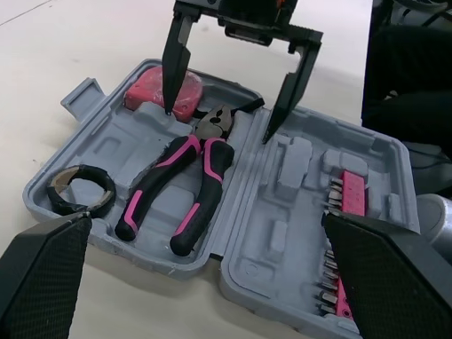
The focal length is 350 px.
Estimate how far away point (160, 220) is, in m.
0.230
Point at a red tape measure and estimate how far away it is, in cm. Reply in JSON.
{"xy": [150, 92], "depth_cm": 29.6}
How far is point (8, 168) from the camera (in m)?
0.250
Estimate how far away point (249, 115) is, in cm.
30.2
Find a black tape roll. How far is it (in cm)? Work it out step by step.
Location: (107, 194)
Edges: (47, 187), (115, 193)
Size in the image = √((115 - 47)² + (193 - 187)²) = 68 px
True size ≈ 4.3 cm
Depth = focal length · true size / size in the image = 350 · 4.3 / 68 = 22.1 cm
